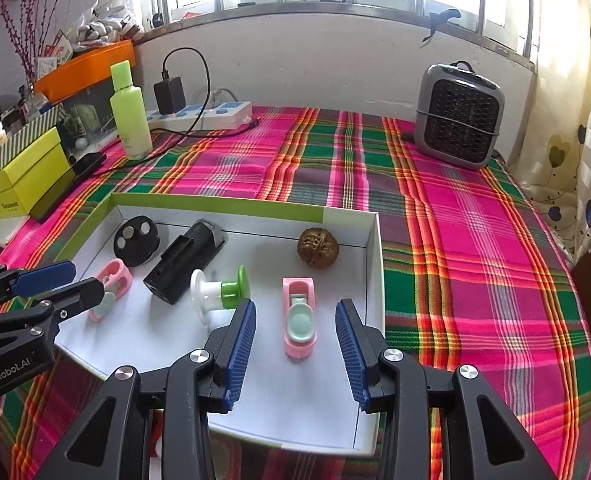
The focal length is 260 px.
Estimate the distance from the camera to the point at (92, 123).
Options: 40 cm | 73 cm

40 cm

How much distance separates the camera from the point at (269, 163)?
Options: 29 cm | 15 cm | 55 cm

29 cm

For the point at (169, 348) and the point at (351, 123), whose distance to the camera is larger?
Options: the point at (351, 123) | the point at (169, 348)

the point at (351, 123)

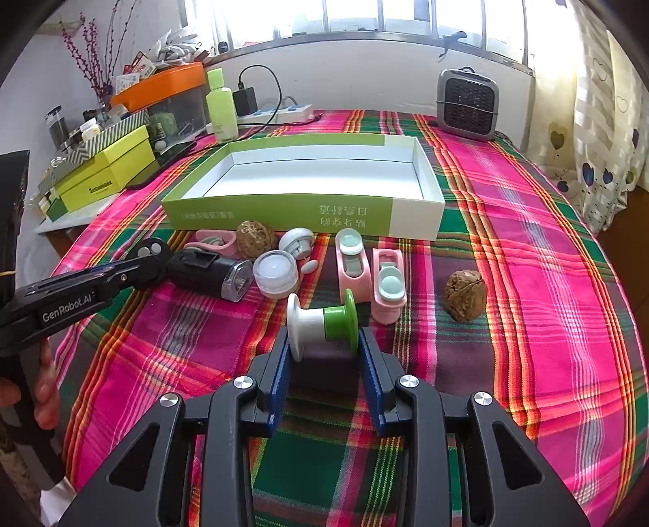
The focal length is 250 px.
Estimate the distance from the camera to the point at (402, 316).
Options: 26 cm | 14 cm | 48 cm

14 cm

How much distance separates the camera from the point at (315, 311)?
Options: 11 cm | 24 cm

11 cm

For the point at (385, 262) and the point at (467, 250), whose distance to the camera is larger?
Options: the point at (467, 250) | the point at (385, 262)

the point at (467, 250)

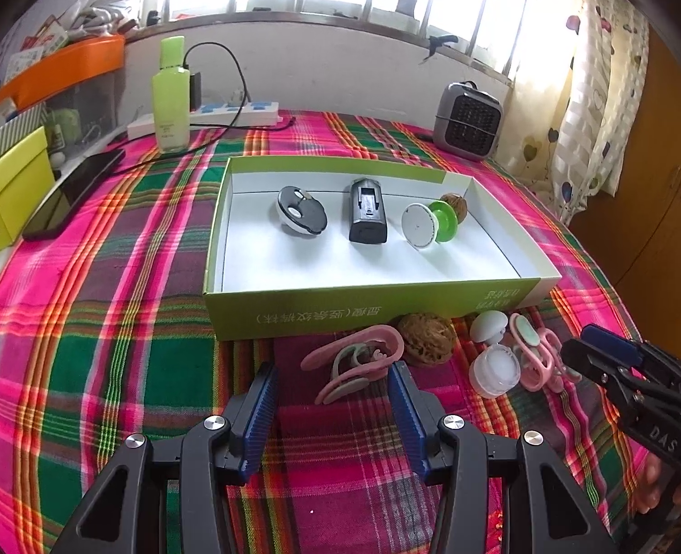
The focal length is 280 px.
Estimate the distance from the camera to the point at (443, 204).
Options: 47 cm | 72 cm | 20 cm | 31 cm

20 cm

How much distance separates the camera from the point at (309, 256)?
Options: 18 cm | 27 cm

18 cm

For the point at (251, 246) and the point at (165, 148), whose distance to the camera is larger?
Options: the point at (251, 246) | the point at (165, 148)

the point at (165, 148)

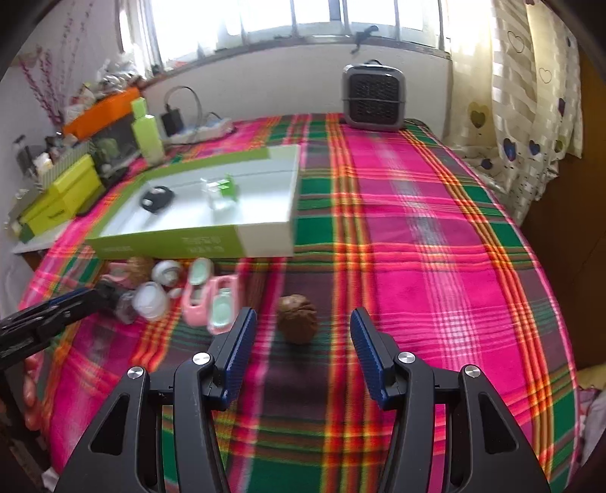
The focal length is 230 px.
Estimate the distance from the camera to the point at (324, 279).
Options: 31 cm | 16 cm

16 cm

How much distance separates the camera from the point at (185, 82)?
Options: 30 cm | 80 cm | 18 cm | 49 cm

49 cm

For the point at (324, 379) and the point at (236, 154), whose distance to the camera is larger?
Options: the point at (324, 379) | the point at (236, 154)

the point at (236, 154)

